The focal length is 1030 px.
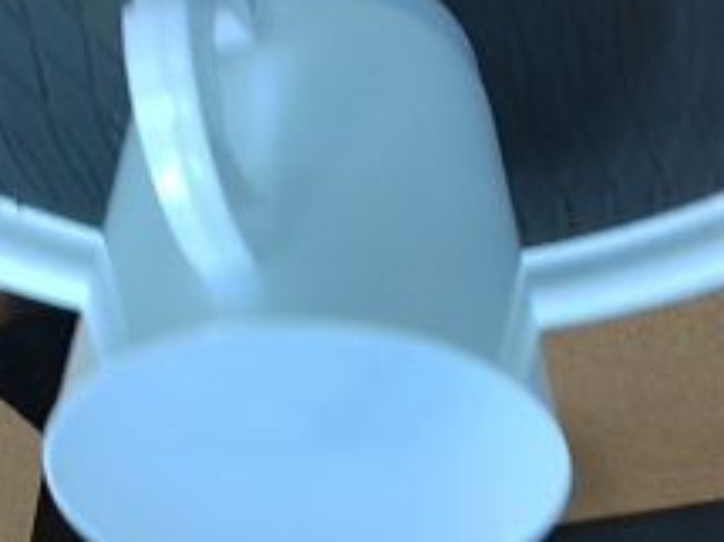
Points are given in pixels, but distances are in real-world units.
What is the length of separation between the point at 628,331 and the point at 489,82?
0.394 metres

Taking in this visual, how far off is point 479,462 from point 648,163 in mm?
76

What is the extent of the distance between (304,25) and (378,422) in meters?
0.070

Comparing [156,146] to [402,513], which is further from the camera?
[402,513]

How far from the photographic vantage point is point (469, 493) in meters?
0.174

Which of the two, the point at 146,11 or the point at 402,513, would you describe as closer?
the point at 146,11

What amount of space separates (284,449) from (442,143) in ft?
0.201

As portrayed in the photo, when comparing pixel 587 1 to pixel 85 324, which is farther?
pixel 587 1

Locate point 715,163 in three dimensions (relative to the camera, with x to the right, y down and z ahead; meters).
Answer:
(0.071, -0.022, 0.212)

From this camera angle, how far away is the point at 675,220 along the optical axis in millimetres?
223

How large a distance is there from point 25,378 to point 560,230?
38.5 centimetres

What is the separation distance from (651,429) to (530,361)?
540mm

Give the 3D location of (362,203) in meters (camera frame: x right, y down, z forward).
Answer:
(0.000, -0.009, 0.136)

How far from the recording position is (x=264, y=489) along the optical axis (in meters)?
0.173

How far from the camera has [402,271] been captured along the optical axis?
0.129 meters

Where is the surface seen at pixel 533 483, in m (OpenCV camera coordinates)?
(0.027, 0.033, 0.163)

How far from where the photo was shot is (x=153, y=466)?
158mm

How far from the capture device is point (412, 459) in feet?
0.592

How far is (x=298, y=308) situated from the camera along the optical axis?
123 mm

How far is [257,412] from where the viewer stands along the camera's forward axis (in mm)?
173

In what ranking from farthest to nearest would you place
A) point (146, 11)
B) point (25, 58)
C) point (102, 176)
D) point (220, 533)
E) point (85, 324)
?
point (102, 176)
point (25, 58)
point (220, 533)
point (85, 324)
point (146, 11)

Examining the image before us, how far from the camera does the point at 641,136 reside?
0.207 meters

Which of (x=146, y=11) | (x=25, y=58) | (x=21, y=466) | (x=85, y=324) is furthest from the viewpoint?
(x=21, y=466)
